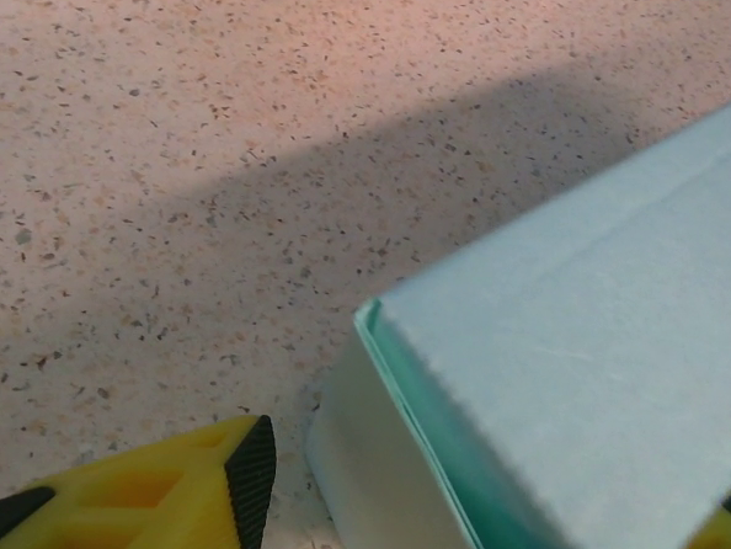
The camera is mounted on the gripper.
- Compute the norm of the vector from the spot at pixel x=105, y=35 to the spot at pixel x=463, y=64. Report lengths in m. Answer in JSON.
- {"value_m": 0.147}
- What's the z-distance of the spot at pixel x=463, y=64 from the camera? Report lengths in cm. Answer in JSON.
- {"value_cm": 21.7}
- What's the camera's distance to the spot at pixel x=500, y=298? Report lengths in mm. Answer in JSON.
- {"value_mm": 65}
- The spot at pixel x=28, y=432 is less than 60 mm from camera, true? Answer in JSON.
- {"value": false}
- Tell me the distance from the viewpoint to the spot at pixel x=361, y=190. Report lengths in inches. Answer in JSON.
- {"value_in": 7.1}
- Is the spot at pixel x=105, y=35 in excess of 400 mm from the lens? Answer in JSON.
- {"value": false}
